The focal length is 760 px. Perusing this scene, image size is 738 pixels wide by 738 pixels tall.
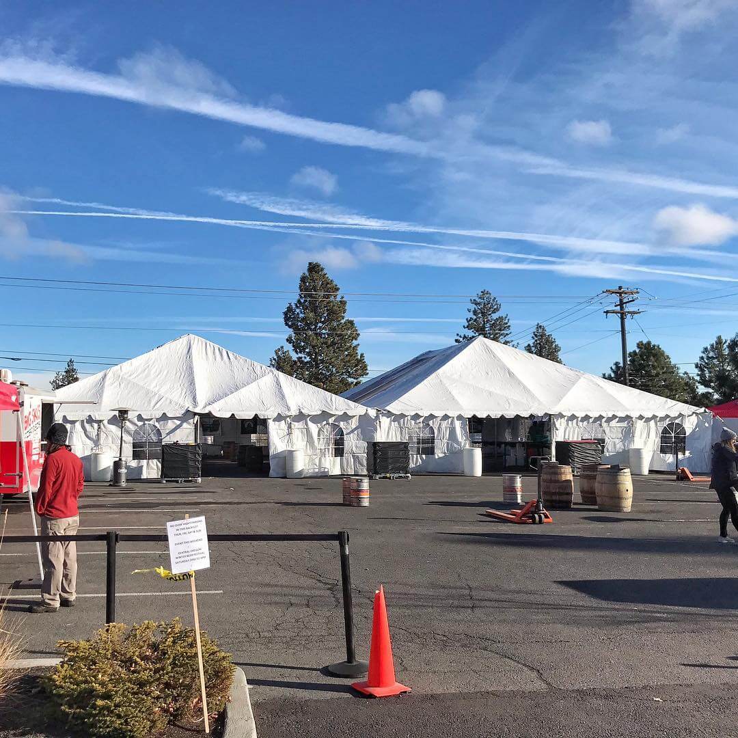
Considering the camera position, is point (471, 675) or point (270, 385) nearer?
point (471, 675)

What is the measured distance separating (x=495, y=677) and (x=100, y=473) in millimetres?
23193

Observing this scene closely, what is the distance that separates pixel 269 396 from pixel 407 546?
56.8ft

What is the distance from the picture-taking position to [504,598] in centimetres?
848

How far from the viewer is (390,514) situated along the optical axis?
16.4 metres

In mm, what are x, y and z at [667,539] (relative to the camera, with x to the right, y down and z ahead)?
(5054, 2889, 12898)

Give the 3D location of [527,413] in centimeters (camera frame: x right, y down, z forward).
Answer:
(632, 175, 3030)

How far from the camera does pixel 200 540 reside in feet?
17.6

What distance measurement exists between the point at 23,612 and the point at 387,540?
6.12 m

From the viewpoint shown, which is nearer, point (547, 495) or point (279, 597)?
point (279, 597)

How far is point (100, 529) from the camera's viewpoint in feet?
45.4

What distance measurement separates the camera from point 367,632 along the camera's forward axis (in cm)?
719

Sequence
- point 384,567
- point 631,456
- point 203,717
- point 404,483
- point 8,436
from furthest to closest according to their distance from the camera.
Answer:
1. point 631,456
2. point 404,483
3. point 8,436
4. point 384,567
5. point 203,717

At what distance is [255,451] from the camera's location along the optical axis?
30875 mm

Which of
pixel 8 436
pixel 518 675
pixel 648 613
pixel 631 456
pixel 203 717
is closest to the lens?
pixel 203 717

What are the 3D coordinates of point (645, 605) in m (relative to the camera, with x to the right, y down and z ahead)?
(3.01, 2.57, 8.28)

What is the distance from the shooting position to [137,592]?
28.4 ft

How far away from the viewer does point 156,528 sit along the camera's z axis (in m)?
14.1

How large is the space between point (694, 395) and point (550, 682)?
68.2 m

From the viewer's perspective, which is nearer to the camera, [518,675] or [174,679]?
[174,679]

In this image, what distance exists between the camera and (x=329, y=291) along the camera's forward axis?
65.4m

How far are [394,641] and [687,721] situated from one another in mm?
2634

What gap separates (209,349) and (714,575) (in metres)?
24.8
